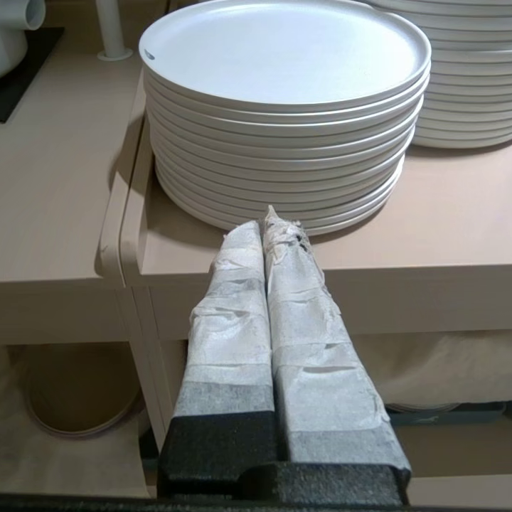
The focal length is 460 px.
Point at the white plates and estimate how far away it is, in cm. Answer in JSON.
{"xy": [286, 107], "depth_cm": 30.2}
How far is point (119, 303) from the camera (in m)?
0.385
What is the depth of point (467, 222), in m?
0.403
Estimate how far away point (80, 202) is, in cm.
43.4
